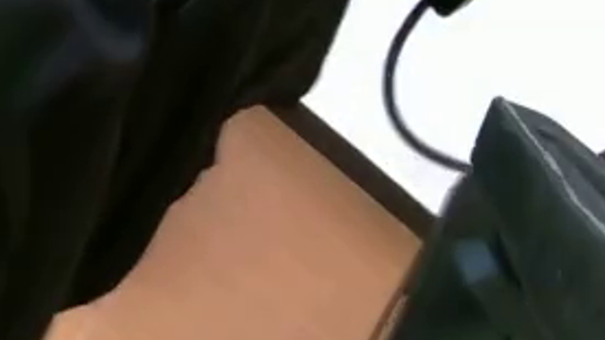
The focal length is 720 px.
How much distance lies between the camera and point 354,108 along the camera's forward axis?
1657 mm

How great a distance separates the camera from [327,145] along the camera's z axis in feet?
5.699

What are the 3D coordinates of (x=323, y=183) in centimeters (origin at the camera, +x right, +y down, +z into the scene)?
(4.1, 3.0, 171.6)

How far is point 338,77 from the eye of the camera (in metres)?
1.618

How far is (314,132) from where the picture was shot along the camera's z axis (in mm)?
1724

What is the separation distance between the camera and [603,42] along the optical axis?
1362mm

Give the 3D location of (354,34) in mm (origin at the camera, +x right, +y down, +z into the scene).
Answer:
(101, -288, 1535)

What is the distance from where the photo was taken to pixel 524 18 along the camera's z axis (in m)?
1.386

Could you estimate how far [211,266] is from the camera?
56.82 inches

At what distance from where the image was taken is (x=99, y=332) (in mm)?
1248

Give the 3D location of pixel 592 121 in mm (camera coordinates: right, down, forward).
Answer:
(540, -93, 1468)

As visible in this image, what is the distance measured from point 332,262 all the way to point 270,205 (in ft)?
0.607

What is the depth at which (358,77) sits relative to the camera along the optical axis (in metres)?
1.603

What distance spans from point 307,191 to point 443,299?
42.97 inches
